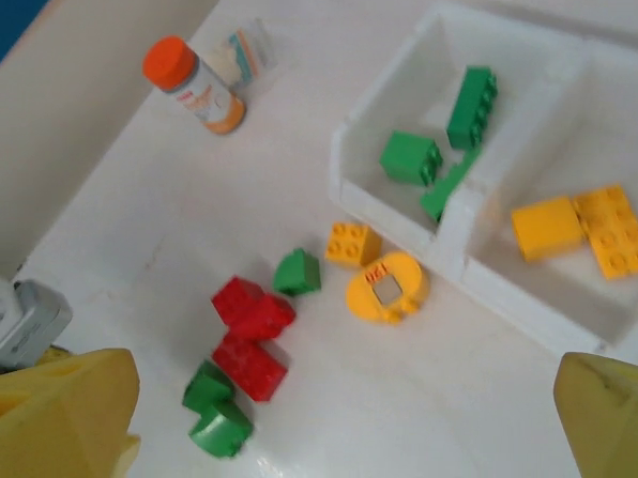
Prompt: Shift the hand to face the white container tray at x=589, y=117: how much over and up or down (millimeters)?
Response: 185 to the right, 1 up

Prompt: Is the green lego at x=410, y=157 further left than the gripper is?
Response: No.

Prompt: How much left-right adjustment before the fingers are lined up with the yellow brick at x=353, y=243 (millimeters)?
Response: 7 to the right

Prompt: How far ahead of the fingertips is the green lego at x=410, y=157, measured along the gripper's pointing direction (millimeters)? Leave out the unit.
Response: 262

Prompt: After going 400 mm forward, am I still short of the yellow brick at x=353, y=243?
Response: No.

Prompt: Measured only along the gripper's pointing direction, how far away from the fingertips is the white container tray (millimeters)? Leave out the unit.
Response: 252

